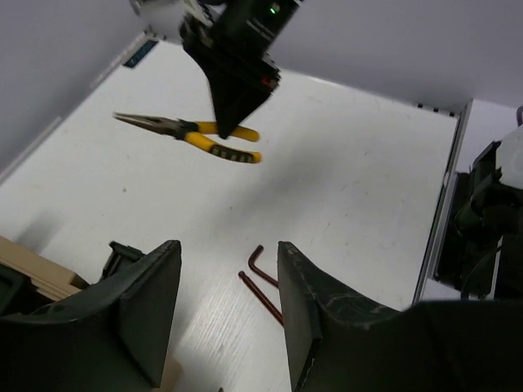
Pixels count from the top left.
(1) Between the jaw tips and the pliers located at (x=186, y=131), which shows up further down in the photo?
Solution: The jaw tips are further down in the photo.
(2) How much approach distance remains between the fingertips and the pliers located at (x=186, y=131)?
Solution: The pliers located at (x=186, y=131): 210 mm.
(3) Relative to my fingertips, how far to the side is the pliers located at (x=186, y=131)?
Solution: Should be 53 mm left.
